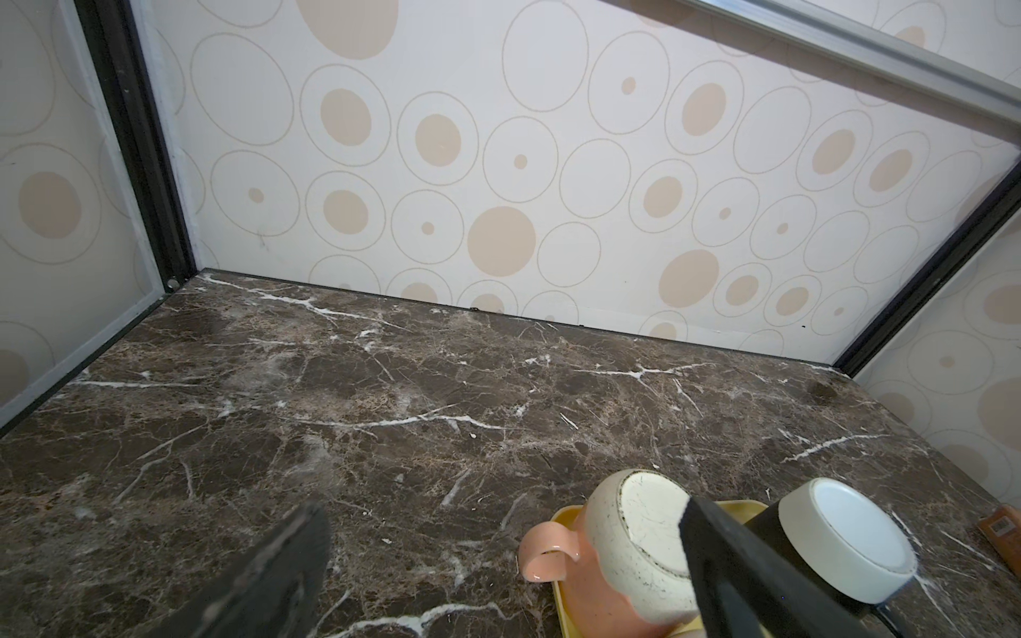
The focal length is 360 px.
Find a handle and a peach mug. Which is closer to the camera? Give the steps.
Handle: at (551, 541), depth ~ 24.3 cm
Peach mug: at (618, 563), depth ~ 21.5 cm
Depths: 21.5 < 24.3
Answer: peach mug
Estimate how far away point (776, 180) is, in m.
0.540
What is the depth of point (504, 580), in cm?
27.3
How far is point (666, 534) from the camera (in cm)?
22.9
